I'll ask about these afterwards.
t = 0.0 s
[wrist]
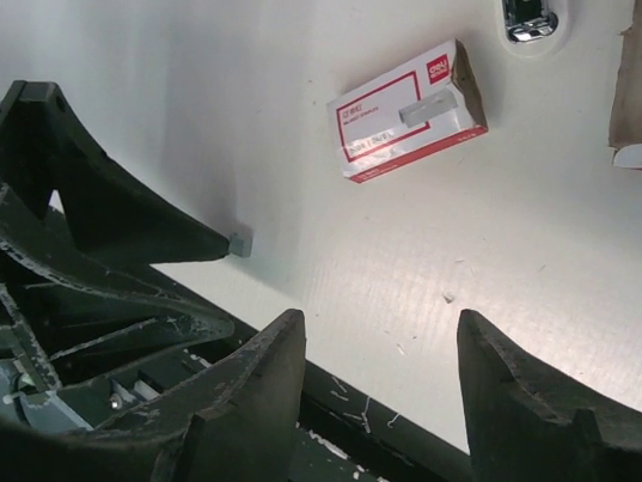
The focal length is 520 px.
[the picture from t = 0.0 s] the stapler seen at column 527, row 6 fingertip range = 127 mm
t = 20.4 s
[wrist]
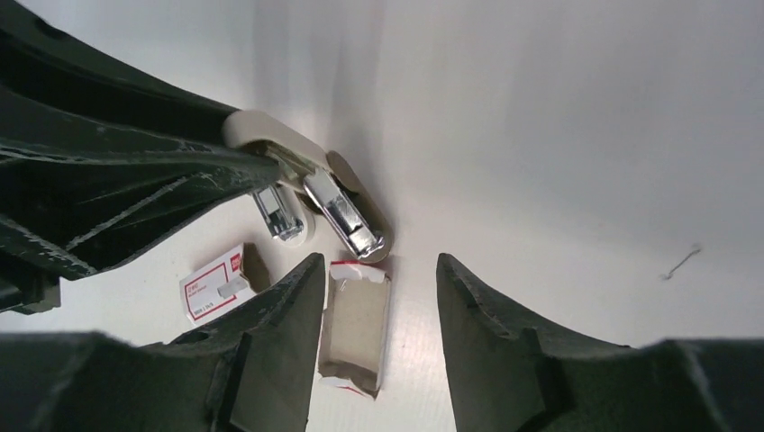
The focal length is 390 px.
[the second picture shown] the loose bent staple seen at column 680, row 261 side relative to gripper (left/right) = right
